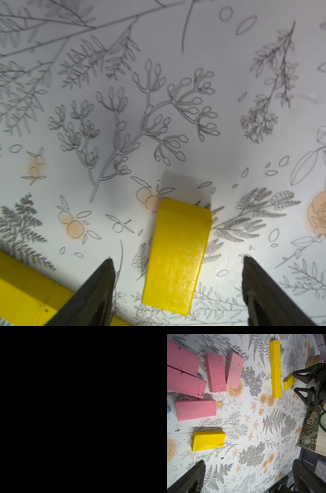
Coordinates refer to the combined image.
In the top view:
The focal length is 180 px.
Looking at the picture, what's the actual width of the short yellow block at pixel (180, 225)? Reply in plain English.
From the image, the width of the short yellow block at pixel (180, 225) is estimated at 3.0 centimetres.
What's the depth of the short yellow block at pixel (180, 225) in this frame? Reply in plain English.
Seen from the camera, the short yellow block at pixel (180, 225) lies at a depth of 10.1 centimetres.
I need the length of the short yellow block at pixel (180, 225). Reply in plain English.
The real-world length of the short yellow block at pixel (180, 225) comes to approximately 6.3 centimetres.
